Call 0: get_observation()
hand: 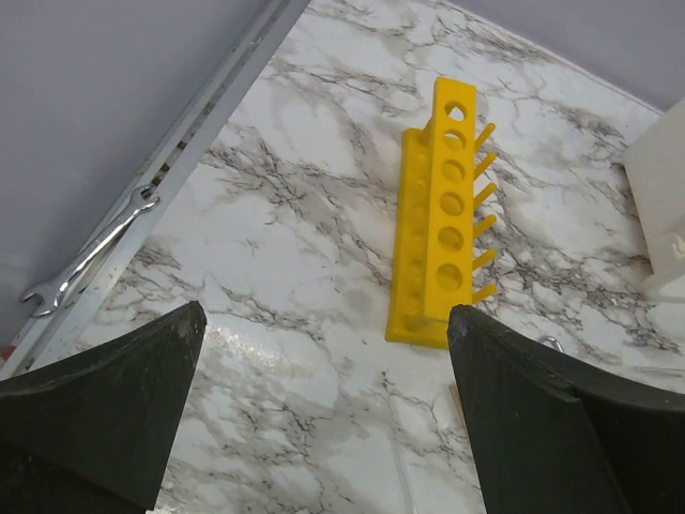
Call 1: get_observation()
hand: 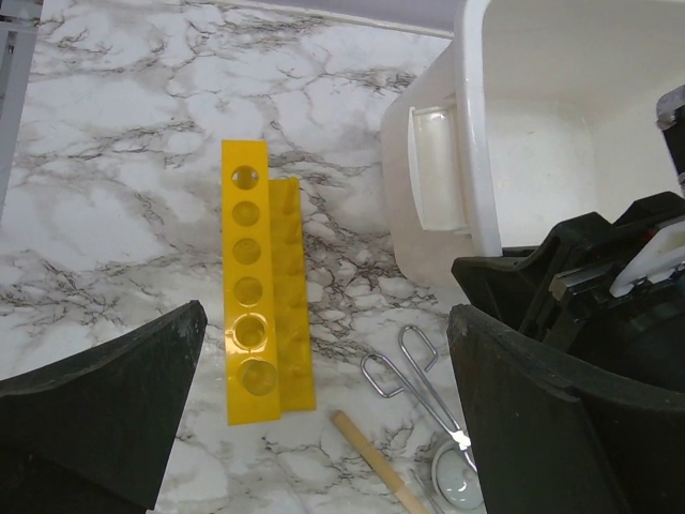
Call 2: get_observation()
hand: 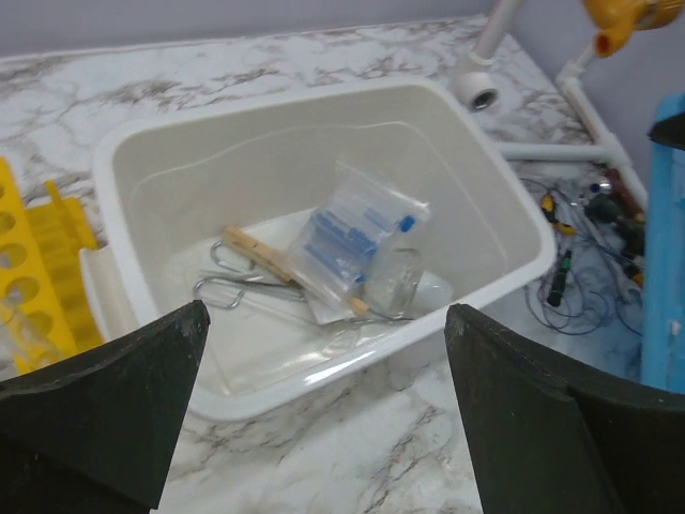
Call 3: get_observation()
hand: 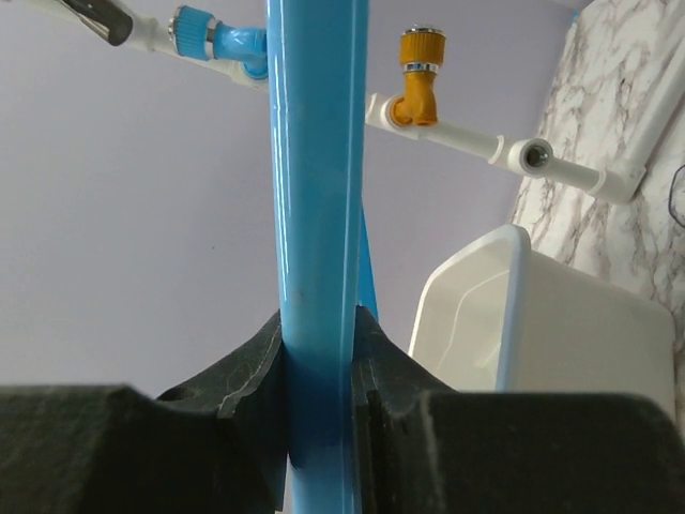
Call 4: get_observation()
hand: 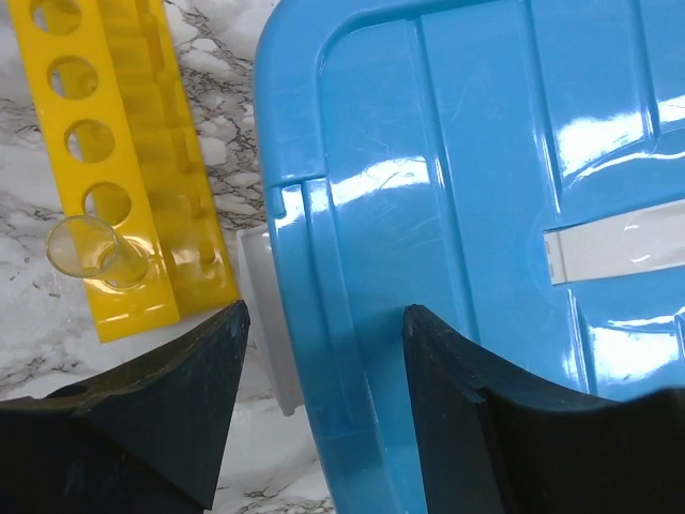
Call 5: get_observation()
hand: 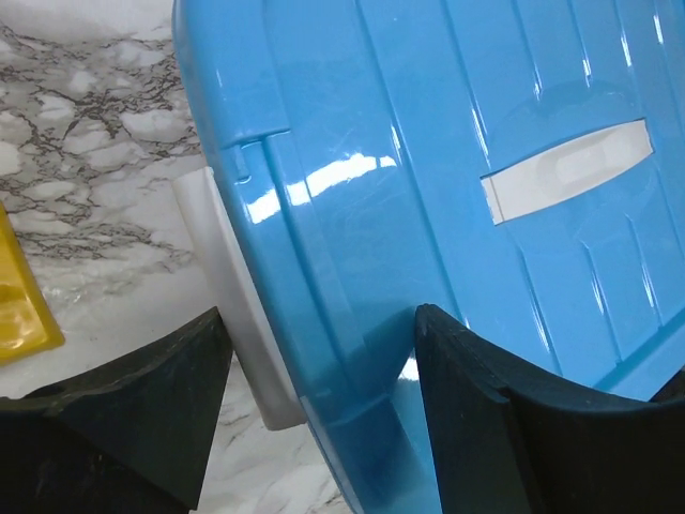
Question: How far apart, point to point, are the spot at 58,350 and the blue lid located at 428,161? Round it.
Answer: Approx. 24 centimetres

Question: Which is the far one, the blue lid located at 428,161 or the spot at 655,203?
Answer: The spot at 655,203

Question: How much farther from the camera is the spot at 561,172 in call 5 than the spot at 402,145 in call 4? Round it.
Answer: 4 centimetres

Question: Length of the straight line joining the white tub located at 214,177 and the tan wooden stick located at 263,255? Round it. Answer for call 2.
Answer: Approx. 10 centimetres

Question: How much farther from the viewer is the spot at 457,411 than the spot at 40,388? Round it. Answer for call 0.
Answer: Approx. 30 centimetres

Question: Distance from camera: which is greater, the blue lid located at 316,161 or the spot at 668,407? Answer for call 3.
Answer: The spot at 668,407

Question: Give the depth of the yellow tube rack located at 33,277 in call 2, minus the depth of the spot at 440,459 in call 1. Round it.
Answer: -8 centimetres

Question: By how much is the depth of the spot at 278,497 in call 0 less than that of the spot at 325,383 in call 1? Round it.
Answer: 8 centimetres

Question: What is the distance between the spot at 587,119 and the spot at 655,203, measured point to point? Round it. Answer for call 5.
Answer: Approx. 7 centimetres

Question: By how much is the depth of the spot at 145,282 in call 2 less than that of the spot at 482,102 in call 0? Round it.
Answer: 26 centimetres

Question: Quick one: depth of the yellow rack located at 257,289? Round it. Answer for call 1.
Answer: Approx. 33 centimetres

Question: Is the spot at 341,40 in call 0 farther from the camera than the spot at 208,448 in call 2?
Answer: Yes

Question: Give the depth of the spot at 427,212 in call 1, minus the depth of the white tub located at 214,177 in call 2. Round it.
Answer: -11 centimetres

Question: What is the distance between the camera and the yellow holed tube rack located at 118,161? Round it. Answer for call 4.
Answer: Approx. 21 centimetres

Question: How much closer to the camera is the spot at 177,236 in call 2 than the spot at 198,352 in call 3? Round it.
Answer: 29 centimetres

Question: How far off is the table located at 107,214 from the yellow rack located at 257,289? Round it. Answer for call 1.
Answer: Approx. 19 centimetres

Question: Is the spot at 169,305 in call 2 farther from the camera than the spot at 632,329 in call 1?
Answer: Yes

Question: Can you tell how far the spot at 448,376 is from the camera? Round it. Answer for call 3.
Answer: Approx. 53 centimetres

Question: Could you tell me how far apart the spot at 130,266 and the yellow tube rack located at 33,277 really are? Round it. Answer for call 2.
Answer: Approx. 13 centimetres

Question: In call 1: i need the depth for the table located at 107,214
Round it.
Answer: Approx. 41 centimetres

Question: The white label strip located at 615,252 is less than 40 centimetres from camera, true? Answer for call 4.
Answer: Yes

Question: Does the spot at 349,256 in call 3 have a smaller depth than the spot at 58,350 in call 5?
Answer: Yes

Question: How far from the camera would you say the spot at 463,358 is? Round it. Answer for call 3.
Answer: Approx. 53 centimetres

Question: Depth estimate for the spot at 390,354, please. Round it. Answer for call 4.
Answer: Approx. 15 centimetres

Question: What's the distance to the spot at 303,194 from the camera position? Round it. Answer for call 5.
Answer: Approx. 13 centimetres

